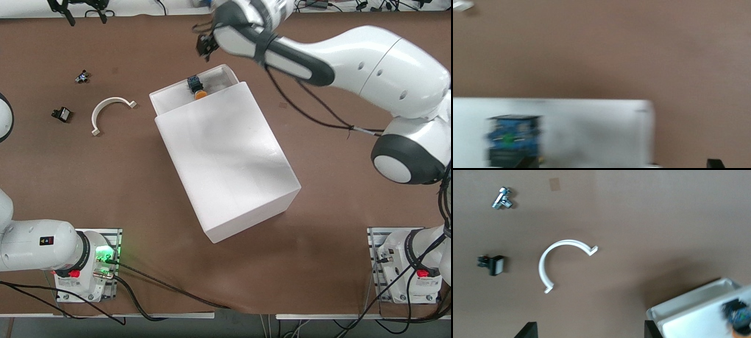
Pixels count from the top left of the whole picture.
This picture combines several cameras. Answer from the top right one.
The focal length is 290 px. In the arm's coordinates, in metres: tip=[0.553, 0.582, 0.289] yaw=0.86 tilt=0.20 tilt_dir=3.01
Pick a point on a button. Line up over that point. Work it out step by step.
Button: at (514, 140)
Spot straight below the gripper: (641, 133)
Gap right in the picture ≈ -0.094 m
Gap up in the picture ≈ 0.002 m
Picture right, in the arm's axes = (cos(yaw), sin(yaw)) = (cos(0.86), sin(0.86)) = (0.652, 0.758)
Picture up, in the arm's axes = (-sin(yaw), cos(yaw)) = (-0.758, 0.652)
Move = gap right * picture right + gap up * picture up = -0.094 * (0.652, 0.758) + 0.002 * (-0.758, 0.652) = (-0.063, -0.070) m
Target = tip + move = (0.553, 0.582) + (-0.063, -0.070) = (0.490, 0.512) m
Length of the move = sqrt((-0.063)^2 + (-0.070)^2) = 0.094 m
Already lined up (within 0.02 m)? 0.094 >= 0.02, so no
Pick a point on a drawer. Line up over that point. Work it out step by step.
Drawer: at (598, 162)
Spot straight below the gripper: (641, 133)
Gap right in the picture ≈ -0.039 m
Gap up in the picture ≈ -0.027 m
Picture right, in the arm's axes = (cos(yaw), sin(yaw)) = (cos(0.86), sin(0.86)) = (0.652, 0.758)
Picture up, in the arm's axes = (-sin(yaw), cos(yaw)) = (-0.758, 0.652)
Move = gap right * picture right + gap up * picture up = -0.039 * (0.652, 0.758) + (-0.027) * (-0.758, 0.652) = (-0.005, -0.047) m
Target = tip + move = (0.553, 0.582) + (-0.005, -0.047) = (0.548, 0.535) m
Length of the move = sqrt((-0.005)^2 + (-0.047)^2) = 0.047 m
Already lined up (within 0.02 m)? 0.047 >= 0.02, so no
